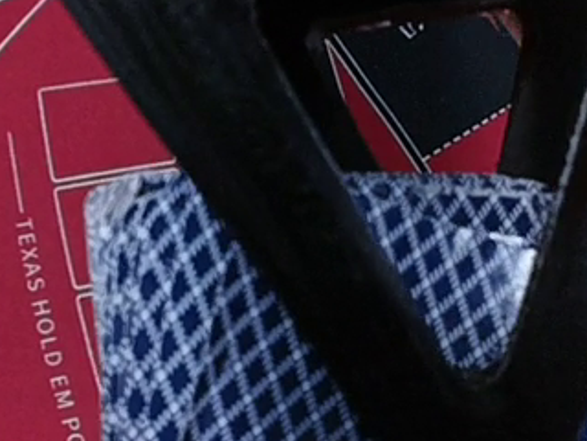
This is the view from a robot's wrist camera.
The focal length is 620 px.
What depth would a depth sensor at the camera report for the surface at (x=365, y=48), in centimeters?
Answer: Depth: 27 centimeters.
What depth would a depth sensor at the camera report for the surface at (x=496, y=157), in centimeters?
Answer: Depth: 29 centimeters.
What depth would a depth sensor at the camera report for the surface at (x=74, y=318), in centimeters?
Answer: Depth: 20 centimeters.
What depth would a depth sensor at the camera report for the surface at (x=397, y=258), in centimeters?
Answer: Depth: 6 centimeters.
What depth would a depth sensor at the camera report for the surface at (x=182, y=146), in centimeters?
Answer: Depth: 5 centimeters.
